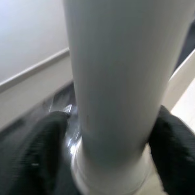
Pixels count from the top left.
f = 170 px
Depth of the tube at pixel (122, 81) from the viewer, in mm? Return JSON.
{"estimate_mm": 55}
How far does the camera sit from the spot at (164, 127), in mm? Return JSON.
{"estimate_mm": 75}
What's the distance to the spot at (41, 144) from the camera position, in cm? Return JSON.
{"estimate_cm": 6.6}
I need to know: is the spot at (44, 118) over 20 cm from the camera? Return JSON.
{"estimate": false}
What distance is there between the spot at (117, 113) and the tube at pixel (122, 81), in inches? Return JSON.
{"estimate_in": 0.5}
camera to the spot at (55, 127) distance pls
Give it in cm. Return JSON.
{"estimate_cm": 8.0}
